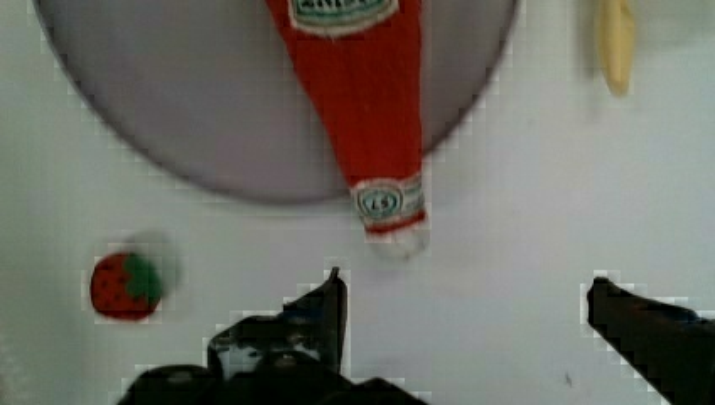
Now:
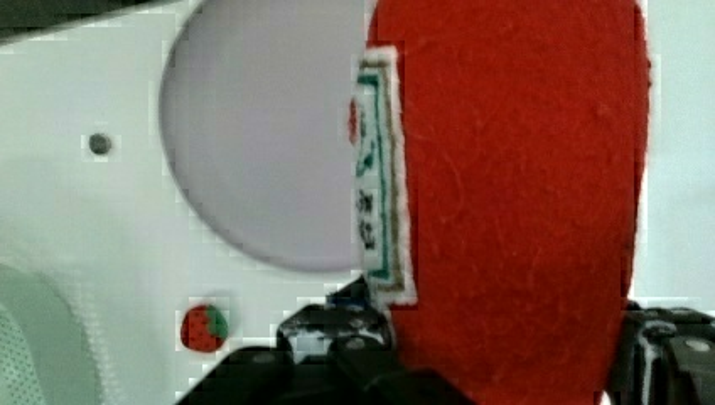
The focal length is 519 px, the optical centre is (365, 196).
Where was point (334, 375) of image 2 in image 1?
on the gripper
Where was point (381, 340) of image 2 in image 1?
on the gripper
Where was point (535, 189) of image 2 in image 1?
moved
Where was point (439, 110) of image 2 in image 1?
moved
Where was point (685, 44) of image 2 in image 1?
out of view
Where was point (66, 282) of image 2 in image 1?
out of view
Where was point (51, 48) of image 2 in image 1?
out of view
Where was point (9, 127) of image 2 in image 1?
out of view
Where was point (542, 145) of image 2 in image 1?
moved
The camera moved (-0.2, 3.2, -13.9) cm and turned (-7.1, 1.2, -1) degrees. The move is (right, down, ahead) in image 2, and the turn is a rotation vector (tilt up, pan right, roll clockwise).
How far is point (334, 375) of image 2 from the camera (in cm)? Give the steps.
In image 1: it moves with the camera, so can't triangulate
Estimated depth ≈ 9.9 cm
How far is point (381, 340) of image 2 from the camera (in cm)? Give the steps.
In image 1: it moves with the camera, so can't triangulate
Estimated depth ≈ 11.8 cm
